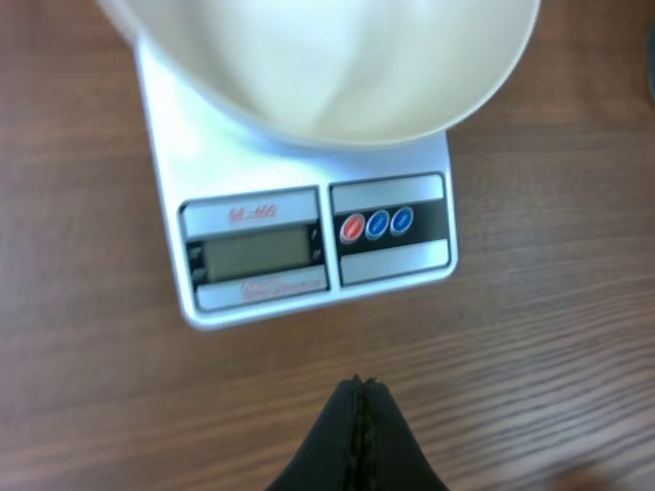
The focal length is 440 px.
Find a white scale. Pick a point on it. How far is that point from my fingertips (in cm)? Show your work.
Where the fingertips would meet: pixel (363, 403), depth ≈ 9.5 cm
White scale: pixel (307, 229), depth ≈ 22.7 cm
Forward = object depth - fingertip depth = 22.7 - 9.5 = 13.2 cm
Right of the fingertips ≈ -3.0 cm
Down from the fingertips ≈ -4.2 cm
Total distance = √(forward² + right² + down²) = √(13.2² + (-3.0)² + (-4.2)²) = 14.2 cm
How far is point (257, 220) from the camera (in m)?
0.218
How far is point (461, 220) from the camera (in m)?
0.280
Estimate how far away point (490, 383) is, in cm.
28.7
